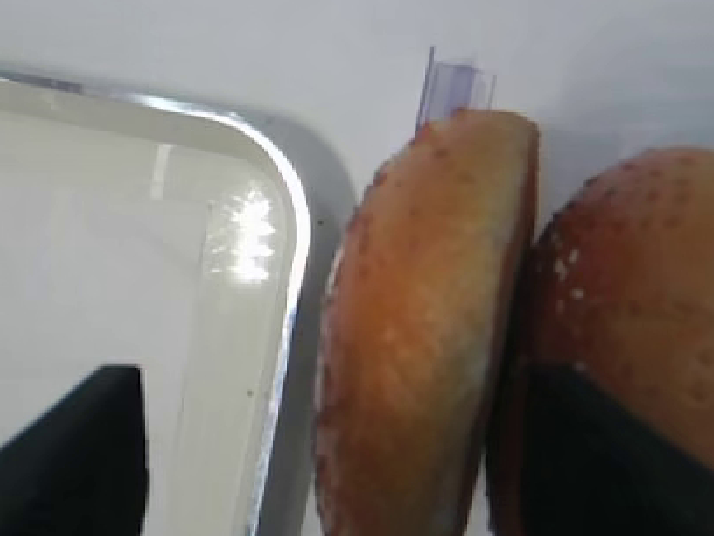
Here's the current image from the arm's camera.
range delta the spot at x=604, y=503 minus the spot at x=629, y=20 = -11 cm
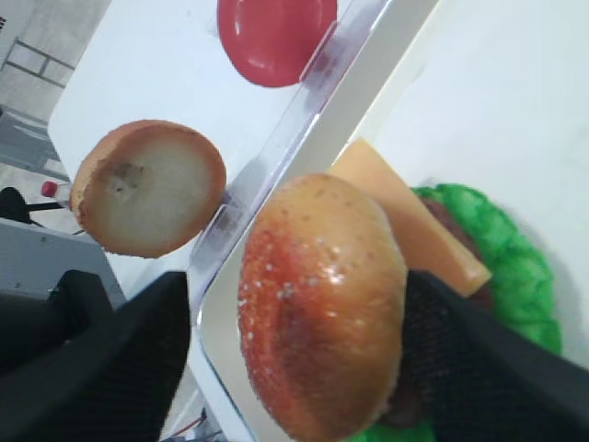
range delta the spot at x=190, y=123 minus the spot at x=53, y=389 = 34 cm
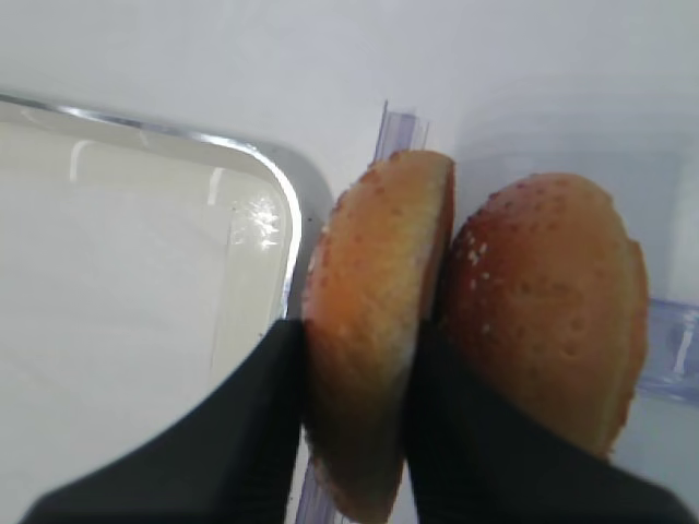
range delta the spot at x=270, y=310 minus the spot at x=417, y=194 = 10 cm
